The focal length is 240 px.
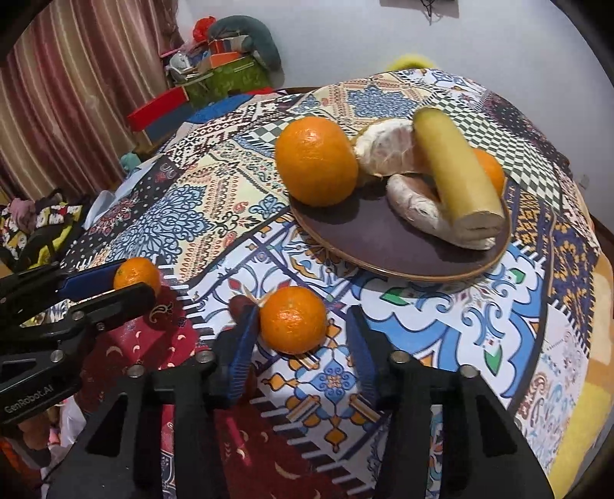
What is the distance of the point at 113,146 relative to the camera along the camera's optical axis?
3.757 feet

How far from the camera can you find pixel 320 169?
14.0 centimetres

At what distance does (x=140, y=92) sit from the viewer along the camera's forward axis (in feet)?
3.489

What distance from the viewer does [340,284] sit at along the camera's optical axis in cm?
14.9

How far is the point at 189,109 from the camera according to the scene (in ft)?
2.788

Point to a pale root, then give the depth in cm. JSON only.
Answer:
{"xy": [422, 209], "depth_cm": 14.0}

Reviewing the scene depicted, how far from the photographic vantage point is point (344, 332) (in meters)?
0.128

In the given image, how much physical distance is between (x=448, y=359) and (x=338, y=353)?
0.205 feet

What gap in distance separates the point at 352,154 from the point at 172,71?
1.869 metres

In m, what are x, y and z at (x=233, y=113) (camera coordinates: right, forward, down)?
(-0.112, 0.341, -0.239)

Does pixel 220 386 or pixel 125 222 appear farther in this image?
pixel 125 222

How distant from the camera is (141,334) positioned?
0.436 feet

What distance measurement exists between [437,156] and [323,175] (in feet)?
0.257

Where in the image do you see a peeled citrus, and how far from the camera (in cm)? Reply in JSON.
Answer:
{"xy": [388, 146], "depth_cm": 16.3}

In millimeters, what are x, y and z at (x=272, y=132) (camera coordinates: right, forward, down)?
(-35, 274, -155)

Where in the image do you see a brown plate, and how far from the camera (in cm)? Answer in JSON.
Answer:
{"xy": [365, 245], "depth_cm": 15.2}

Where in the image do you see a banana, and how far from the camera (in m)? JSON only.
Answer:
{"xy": [455, 172], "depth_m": 0.113}

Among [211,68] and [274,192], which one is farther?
[211,68]

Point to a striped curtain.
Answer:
[69,96]

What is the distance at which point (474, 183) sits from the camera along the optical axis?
4.07 inches

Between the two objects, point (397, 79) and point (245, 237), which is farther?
point (397, 79)

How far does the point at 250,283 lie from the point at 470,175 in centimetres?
15.6
